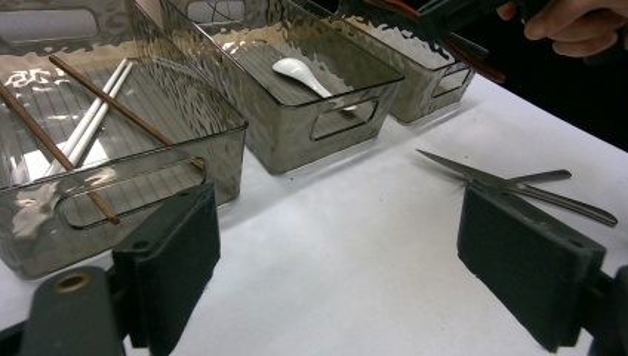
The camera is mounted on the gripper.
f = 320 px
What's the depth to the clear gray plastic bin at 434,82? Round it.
15 inches.
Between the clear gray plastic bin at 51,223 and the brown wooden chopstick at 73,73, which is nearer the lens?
The clear gray plastic bin.
